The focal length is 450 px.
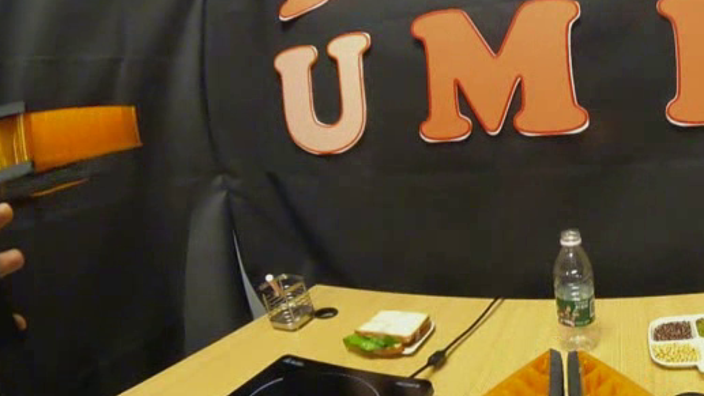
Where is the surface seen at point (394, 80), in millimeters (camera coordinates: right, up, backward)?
(82, 285, -927)

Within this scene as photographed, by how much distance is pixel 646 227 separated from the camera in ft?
2.250

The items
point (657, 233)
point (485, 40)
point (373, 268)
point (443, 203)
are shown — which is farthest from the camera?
point (373, 268)

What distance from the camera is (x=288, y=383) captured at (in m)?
0.578

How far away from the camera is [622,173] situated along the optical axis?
2.277 ft

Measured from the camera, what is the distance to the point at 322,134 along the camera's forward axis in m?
1.038

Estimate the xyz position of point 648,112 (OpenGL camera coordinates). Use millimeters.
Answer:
(530, 180, -643)

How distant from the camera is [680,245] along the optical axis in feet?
2.137

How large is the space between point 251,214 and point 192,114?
330 mm

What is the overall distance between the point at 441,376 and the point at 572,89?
62.5 centimetres

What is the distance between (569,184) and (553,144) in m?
0.094

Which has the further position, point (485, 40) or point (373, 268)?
point (373, 268)

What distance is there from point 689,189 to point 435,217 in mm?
534

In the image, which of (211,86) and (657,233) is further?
(211,86)

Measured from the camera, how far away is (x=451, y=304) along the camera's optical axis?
0.839 m

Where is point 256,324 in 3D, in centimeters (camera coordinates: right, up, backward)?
(-22.8, -29.3, -88.7)

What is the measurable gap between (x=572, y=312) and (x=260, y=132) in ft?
2.984

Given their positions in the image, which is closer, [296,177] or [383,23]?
[383,23]

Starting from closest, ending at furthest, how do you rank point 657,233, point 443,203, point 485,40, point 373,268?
point 657,233 < point 485,40 < point 443,203 < point 373,268

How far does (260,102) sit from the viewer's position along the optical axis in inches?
44.89

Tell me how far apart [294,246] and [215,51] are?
0.655 m

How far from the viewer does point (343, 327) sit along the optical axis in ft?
2.696

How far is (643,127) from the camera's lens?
655 mm
